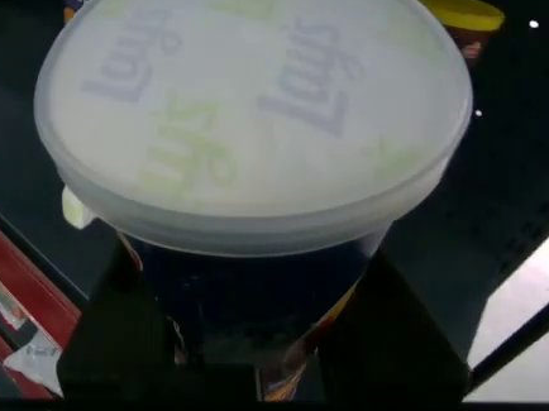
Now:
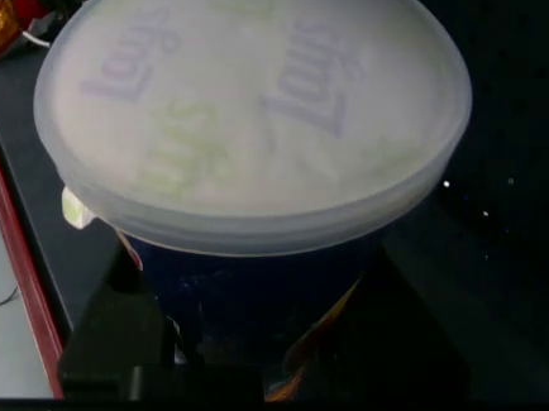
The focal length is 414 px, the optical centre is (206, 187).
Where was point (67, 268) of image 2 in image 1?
out of view
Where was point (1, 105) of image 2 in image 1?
out of view
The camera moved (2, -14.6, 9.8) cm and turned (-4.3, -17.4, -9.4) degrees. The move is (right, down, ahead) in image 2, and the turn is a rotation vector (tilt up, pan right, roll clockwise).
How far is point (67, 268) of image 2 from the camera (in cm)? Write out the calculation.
Match in image 1: out of view, so can't triangulate
Estimated depth ≈ 33.5 cm
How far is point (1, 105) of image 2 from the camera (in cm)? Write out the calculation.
Match in image 1: out of view, so can't triangulate
Estimated depth ≈ 49.0 cm
